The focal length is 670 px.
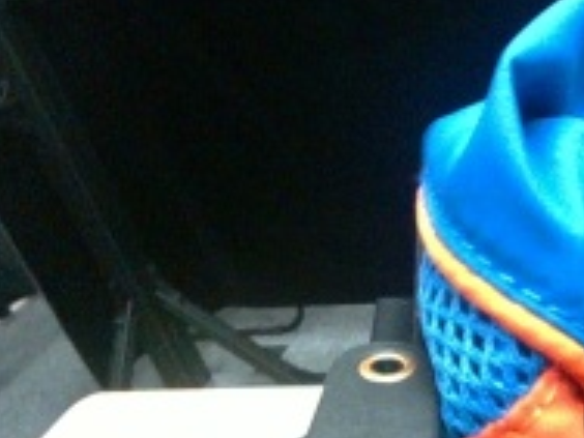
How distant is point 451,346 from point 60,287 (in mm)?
1559

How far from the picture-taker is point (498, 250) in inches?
2.71

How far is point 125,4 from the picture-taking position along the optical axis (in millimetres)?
1465

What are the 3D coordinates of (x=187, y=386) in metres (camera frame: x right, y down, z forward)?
(-0.241, 0.406, 1.692)

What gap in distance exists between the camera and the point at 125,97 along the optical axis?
159.1 centimetres

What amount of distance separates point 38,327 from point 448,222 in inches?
97.68

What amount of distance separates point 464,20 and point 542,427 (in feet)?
4.05

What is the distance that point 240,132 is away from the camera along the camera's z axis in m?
1.54

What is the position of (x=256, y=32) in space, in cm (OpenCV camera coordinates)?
(-6.3, -37.2, 139.4)

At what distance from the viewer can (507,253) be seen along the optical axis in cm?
6.8

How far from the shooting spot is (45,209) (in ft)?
4.86

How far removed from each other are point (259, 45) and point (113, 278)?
58.6 cm

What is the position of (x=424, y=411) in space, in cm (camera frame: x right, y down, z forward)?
(1.4, 2.0, 6.7)

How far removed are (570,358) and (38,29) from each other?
1.47 meters

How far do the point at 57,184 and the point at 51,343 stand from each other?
98.8 centimetres

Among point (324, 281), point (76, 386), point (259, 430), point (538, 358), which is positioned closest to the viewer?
point (538, 358)

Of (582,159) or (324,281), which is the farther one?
(324,281)

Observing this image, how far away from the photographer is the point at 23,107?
136.0 centimetres

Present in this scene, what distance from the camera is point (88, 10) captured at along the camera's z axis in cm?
149.4

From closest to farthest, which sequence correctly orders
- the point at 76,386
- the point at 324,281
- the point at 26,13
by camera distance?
the point at 26,13 → the point at 324,281 → the point at 76,386

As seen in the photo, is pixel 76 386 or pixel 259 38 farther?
pixel 76 386

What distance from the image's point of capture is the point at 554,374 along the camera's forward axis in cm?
6.5

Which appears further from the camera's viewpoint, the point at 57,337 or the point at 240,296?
the point at 57,337
